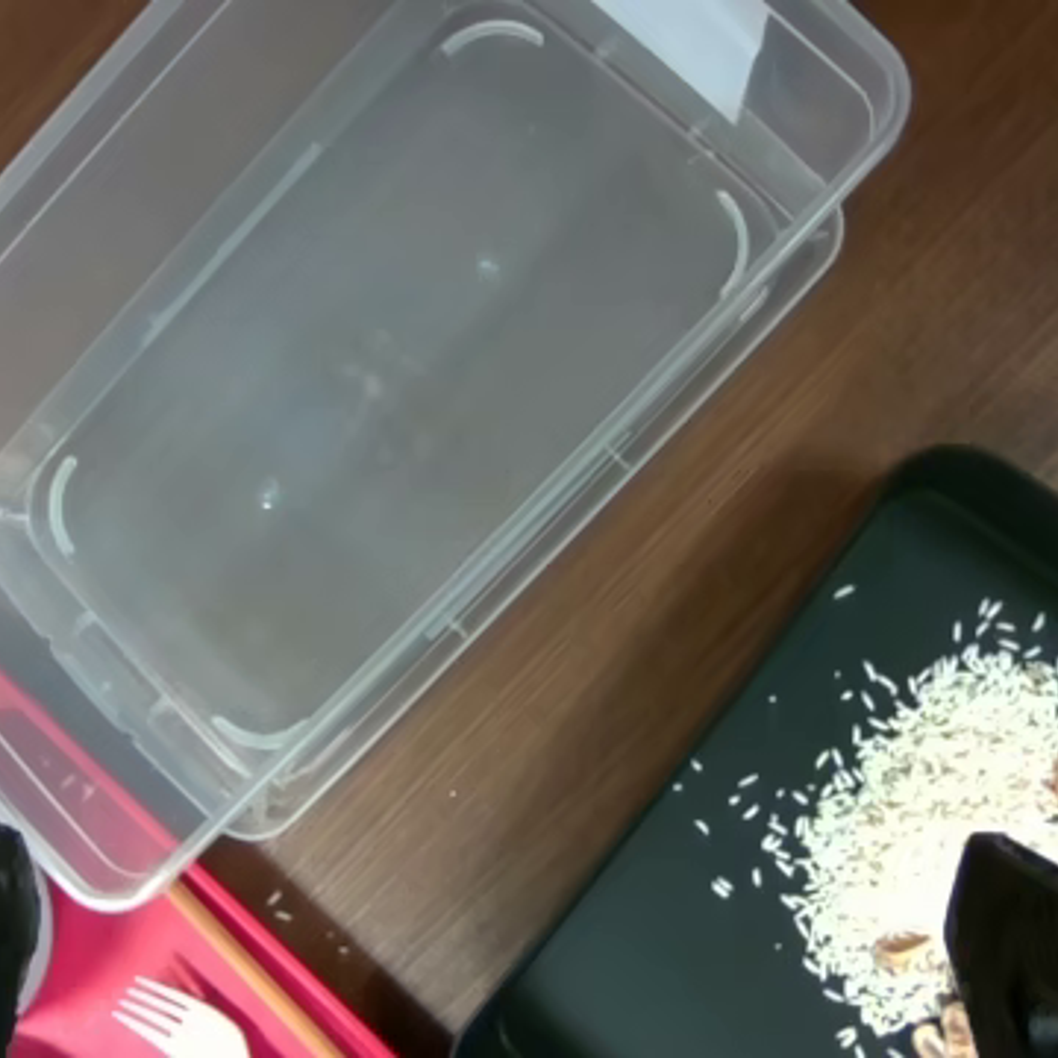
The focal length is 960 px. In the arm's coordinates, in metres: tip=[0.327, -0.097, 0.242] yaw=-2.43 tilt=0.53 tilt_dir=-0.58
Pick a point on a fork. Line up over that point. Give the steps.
Fork: pixel (163, 1015)
Where the gripper would land: (607, 678)
Error right in the picture ≈ -0.168 m
Error up in the picture ≈ -0.130 m
Picture right, in the arm's axes = (cos(yaw), sin(yaw)) = (cos(-2.43), sin(-2.43)) = (-0.757, -0.653)
Picture up, in the arm's axes = (-sin(yaw), cos(yaw)) = (0.653, -0.757)
Move = error right × picture right + error up × picture up = -0.168 × (-0.757, -0.653) + (-0.130) × (0.653, -0.757) = (0.042, 0.208) m
New position = tip + move = (0.327, -0.097) + (0.042, 0.208) = (0.369, 0.111) m
Length of the move = √(0.042² + 0.208²) = 0.212 m
Lined up to begin with (within 0.02 m)? 0.212 ≥ 0.02, so no
